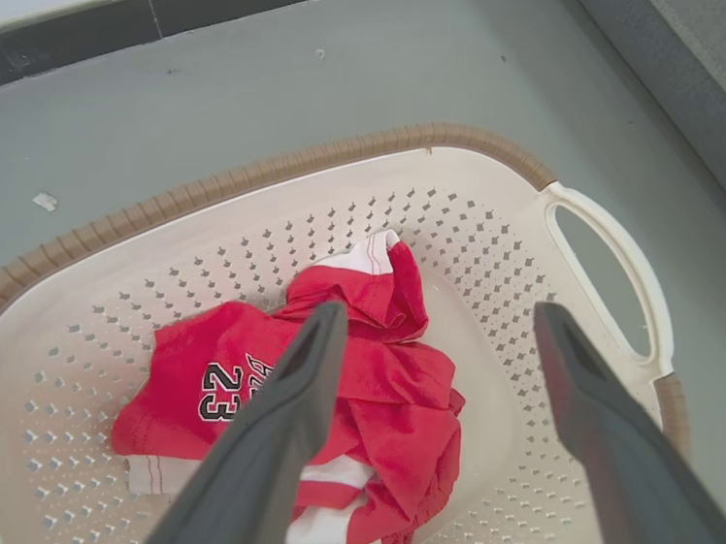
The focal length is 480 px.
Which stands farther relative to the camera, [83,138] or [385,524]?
[83,138]

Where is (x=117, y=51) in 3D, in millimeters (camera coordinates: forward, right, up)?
(414, -197, 179)

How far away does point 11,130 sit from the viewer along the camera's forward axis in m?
0.383

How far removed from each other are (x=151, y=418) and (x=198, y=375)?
1.29 inches

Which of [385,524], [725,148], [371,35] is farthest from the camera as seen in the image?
[371,35]

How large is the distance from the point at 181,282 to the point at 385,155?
4.95 inches

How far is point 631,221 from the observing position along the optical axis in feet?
1.445

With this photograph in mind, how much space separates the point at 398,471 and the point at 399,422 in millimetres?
27

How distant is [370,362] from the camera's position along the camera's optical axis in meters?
0.297

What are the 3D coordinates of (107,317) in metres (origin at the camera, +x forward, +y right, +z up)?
(0.257, -0.123, -0.022)

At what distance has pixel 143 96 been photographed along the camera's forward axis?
40.5 cm

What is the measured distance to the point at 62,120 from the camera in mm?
391

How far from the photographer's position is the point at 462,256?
0.331m

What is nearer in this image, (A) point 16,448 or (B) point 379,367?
(A) point 16,448

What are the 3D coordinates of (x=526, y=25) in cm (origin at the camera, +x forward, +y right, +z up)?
(49.7, 17.9, 27.4)

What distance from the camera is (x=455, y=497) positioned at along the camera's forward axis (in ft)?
1.072

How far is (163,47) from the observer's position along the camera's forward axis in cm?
42.1

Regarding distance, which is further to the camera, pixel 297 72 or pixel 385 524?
pixel 297 72

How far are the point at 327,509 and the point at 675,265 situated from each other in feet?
1.277

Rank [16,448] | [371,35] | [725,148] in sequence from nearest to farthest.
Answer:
[16,448]
[725,148]
[371,35]

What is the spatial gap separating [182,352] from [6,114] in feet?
0.788

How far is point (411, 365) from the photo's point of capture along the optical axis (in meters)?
0.292

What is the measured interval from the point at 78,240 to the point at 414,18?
39.8 centimetres
